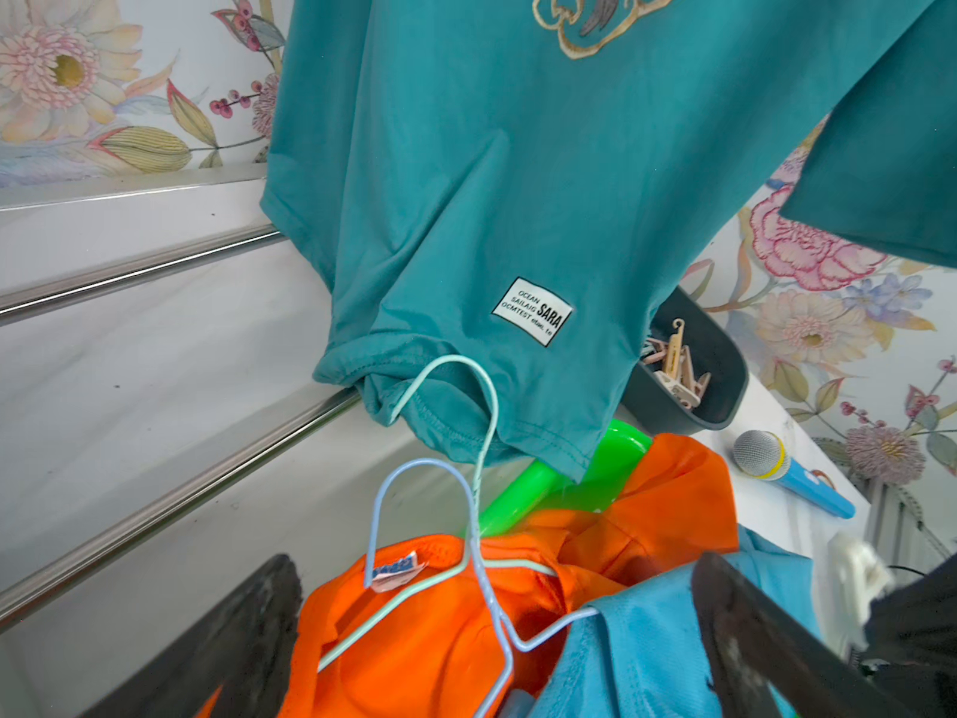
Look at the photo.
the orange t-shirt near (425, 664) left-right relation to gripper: left
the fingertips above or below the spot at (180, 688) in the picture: above
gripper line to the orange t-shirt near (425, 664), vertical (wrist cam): 11.5 cm down
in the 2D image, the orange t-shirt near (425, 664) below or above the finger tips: below
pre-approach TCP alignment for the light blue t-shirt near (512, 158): 1.0 cm right, then 7.4 cm up
